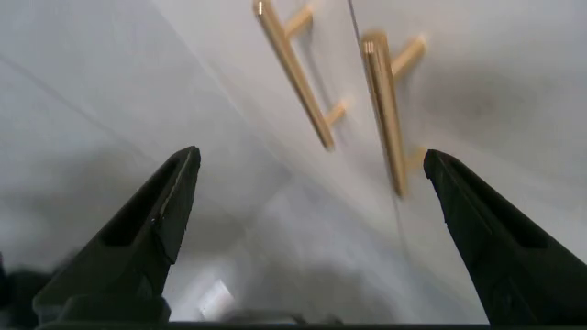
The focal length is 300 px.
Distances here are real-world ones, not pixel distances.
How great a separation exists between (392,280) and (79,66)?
734mm

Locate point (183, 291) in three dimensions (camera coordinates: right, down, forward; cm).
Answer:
(-32.5, 37.6, 88.7)

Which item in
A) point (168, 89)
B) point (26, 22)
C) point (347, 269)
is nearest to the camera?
point (26, 22)

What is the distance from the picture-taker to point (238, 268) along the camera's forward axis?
2.911 ft

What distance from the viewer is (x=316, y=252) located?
802 millimetres

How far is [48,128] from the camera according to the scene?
1.533ft

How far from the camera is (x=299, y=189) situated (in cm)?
91.2

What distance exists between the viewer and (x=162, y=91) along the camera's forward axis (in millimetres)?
540

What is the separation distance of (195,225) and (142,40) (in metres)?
0.464

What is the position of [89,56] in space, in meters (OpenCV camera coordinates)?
(-0.309, -0.164, 0.449)

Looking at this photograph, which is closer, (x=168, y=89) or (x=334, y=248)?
(x=168, y=89)

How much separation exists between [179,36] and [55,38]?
0.171 meters

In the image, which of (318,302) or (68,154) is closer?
(68,154)

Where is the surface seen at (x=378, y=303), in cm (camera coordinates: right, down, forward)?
(19.5, 32.0, 68.7)

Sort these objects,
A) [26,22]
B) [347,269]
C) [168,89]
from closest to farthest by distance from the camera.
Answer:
[26,22] → [168,89] → [347,269]

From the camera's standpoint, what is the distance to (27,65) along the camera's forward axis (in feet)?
1.362

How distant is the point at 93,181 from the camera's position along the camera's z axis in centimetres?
55.6

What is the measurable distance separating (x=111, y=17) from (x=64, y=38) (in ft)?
0.228

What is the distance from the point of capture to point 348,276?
0.742 metres

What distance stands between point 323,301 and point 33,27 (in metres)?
0.753

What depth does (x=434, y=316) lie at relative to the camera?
2.068 ft

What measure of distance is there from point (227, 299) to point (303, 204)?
0.347m

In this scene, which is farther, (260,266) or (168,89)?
(260,266)
